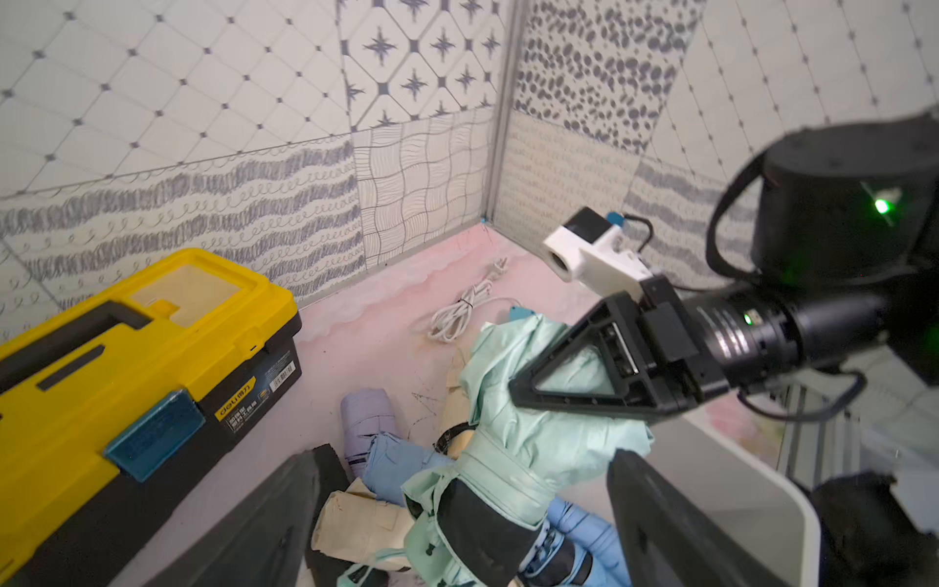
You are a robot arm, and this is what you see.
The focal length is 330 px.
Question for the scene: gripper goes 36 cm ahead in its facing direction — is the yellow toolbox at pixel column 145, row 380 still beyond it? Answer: no
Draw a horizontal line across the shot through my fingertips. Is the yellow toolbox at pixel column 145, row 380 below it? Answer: no
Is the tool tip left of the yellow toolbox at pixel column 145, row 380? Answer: no
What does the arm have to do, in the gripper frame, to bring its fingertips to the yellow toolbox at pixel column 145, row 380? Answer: left 28.5 cm, then down 11.6 cm, then forward 16.5 cm
